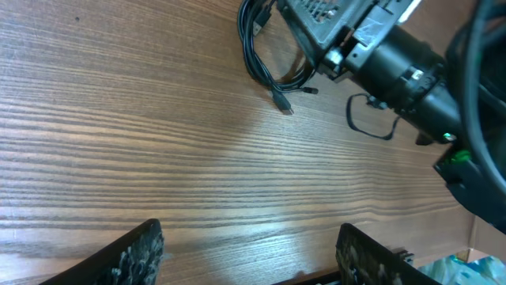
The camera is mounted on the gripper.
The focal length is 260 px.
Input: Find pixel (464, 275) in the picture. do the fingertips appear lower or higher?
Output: In the picture, the fingertips appear higher than pixel (464, 275).
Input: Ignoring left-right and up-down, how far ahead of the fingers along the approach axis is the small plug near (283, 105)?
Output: Roughly 248 millimetres.
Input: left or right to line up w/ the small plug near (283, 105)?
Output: For the small plug near (283, 105), it's right.
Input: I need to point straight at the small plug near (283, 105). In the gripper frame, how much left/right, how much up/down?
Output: You'd move 38 millimetres right and 31 millimetres down.
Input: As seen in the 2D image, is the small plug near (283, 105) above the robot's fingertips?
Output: Yes.
